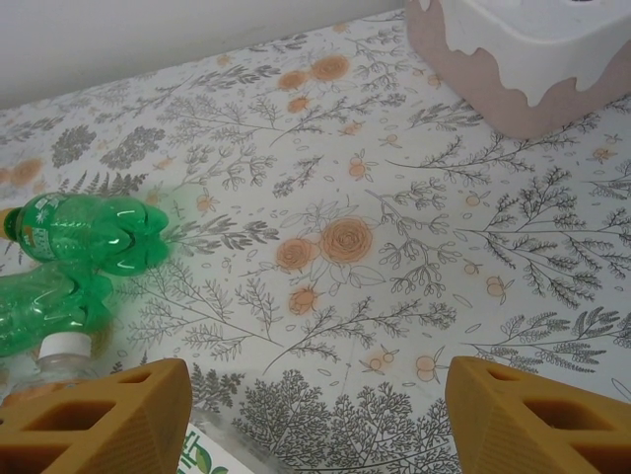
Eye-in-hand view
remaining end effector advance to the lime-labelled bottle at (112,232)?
7.3 inches
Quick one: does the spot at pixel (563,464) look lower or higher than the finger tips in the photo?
lower
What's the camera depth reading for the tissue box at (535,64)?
9.2 inches
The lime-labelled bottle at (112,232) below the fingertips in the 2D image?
no
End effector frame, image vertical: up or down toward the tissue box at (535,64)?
up
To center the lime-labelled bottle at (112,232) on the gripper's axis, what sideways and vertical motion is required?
5.9 inches to the left, then 2.0 inches down
